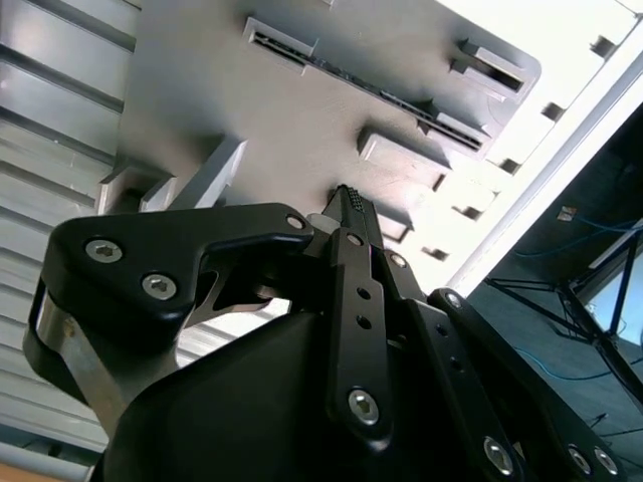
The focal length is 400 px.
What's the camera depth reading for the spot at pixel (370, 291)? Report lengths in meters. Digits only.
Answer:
0.099
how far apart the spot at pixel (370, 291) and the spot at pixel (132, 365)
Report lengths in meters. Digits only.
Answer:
0.055
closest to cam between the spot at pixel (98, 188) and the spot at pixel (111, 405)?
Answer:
spot at pixel (111, 405)
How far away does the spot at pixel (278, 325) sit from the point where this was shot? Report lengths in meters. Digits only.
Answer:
0.085
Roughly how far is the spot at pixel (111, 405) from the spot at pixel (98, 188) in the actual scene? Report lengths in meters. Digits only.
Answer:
0.197
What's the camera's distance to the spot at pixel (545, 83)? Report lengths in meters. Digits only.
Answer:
0.231
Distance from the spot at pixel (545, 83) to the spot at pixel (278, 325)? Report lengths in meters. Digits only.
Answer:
0.230
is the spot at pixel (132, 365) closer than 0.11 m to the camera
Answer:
Yes.
